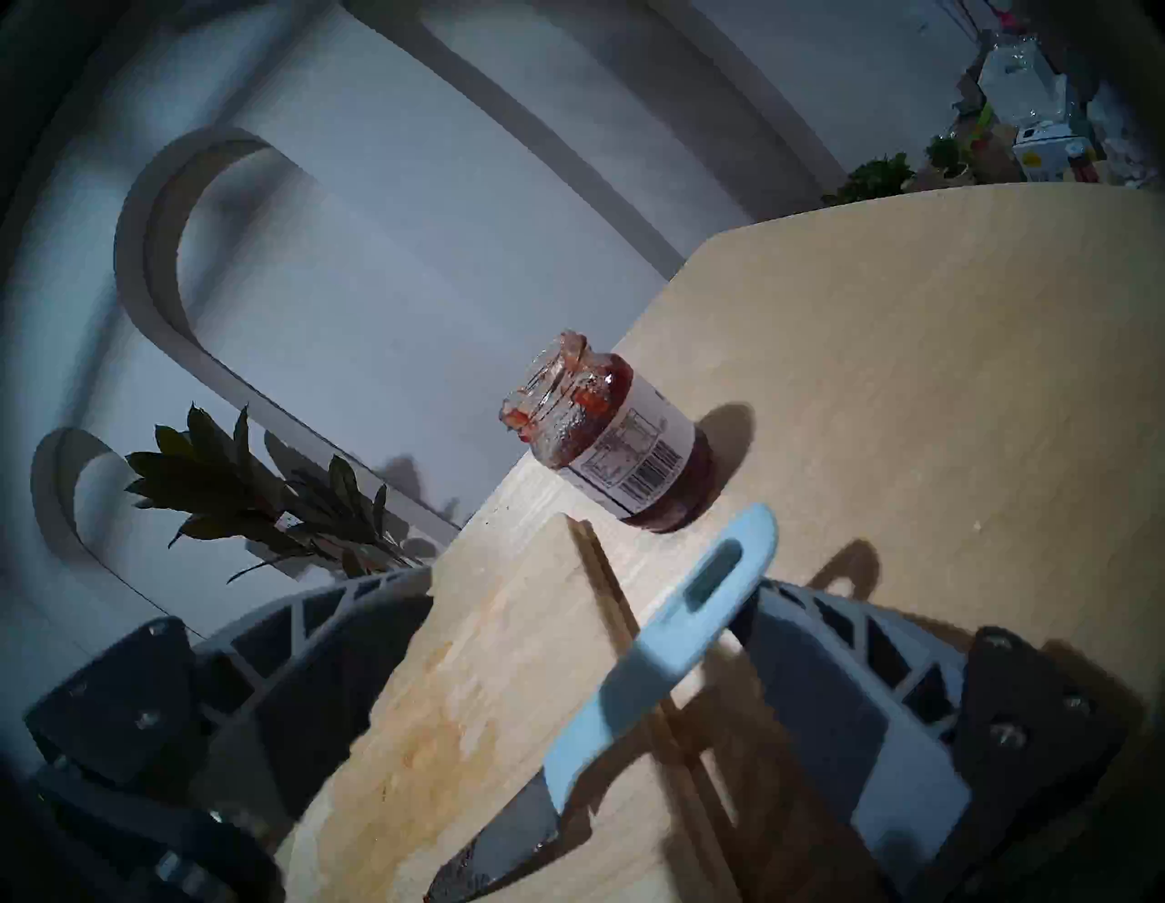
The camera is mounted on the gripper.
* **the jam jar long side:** 0.097m
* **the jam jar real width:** 0.052m
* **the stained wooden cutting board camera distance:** 0.212m
